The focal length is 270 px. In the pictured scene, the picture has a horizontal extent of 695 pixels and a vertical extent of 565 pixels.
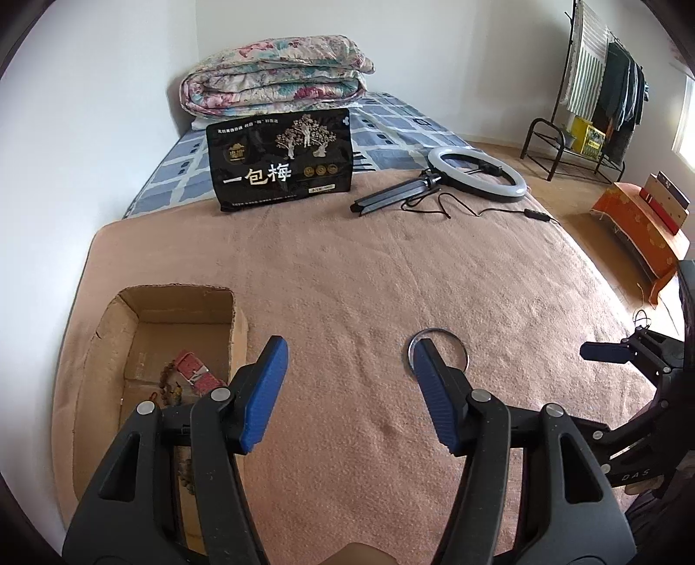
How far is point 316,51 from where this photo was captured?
711 mm

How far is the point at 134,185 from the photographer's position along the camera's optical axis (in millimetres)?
516

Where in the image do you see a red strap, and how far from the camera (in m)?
(196, 370), 0.177 m

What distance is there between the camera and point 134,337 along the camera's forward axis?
247 mm

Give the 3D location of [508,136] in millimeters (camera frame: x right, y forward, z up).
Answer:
(1275, 1660, 1103)

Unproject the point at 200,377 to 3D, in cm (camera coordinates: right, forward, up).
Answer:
(-11.6, 17.6, -8.1)

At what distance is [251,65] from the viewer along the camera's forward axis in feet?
2.275

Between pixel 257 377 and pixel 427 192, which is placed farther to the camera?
pixel 427 192

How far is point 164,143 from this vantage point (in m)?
0.682

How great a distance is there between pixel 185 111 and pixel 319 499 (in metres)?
1.128

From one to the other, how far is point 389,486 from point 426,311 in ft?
0.652

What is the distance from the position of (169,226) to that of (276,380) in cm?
42.9

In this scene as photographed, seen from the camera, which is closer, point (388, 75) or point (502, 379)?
point (502, 379)

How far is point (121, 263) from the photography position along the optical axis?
0.330m

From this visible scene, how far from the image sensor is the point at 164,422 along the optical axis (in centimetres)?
6.2

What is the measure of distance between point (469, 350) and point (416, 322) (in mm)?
70

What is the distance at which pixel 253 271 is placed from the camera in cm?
33.8

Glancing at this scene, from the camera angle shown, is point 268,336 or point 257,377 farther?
point 268,336
